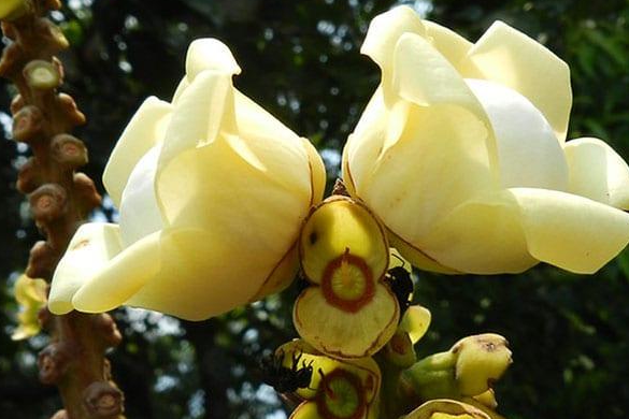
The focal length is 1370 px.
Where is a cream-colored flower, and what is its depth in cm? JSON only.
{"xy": [483, 155], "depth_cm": 15.4}
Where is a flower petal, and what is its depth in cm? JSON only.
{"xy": [572, 229], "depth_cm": 15.1}
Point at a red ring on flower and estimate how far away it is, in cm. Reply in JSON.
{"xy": [344, 265], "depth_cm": 15.2}
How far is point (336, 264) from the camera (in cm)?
15.2
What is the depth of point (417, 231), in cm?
15.7
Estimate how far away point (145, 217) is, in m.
0.161
